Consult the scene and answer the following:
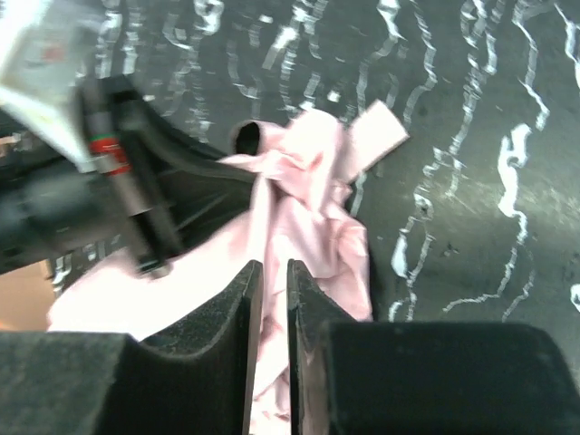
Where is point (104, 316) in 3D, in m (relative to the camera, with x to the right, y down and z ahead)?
(-0.106, 0.057, 0.224)

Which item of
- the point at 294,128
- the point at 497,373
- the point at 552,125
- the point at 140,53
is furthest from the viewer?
the point at 140,53

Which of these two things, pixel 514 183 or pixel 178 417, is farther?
pixel 514 183

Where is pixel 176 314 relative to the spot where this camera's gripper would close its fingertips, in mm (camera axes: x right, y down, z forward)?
(-57, 35, 69)

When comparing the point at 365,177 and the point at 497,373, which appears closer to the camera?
the point at 497,373

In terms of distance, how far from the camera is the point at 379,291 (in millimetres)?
261

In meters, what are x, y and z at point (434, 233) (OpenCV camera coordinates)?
(0.091, 0.010, 0.245)

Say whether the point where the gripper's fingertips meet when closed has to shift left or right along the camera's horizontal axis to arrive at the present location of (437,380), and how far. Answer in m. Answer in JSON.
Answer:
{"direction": "right", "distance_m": 0.018}

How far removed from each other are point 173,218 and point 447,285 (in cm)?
17.2

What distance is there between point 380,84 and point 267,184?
105 mm

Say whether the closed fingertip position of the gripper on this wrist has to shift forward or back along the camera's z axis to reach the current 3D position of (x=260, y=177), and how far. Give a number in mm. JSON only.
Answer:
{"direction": "forward", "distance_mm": 86}

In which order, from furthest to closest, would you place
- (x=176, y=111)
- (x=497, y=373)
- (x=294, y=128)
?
(x=176, y=111)
(x=294, y=128)
(x=497, y=373)

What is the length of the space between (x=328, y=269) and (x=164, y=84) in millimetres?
240

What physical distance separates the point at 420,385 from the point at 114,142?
7.00 inches

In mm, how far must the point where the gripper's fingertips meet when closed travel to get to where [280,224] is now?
80

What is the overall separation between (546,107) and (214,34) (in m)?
0.26

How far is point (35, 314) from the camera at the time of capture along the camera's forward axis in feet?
1.35

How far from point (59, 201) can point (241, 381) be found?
0.522ft

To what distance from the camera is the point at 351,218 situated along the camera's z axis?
0.25 meters

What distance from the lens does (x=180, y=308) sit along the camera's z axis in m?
0.22

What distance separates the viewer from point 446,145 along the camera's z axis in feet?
0.80

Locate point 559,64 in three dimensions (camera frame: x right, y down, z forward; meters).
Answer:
(0.149, -0.084, 0.214)

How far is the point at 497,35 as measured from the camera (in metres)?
0.23

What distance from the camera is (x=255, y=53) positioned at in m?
0.31

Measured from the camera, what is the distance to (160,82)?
36.2cm

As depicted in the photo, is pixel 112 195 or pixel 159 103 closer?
pixel 112 195

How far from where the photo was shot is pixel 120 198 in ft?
0.64
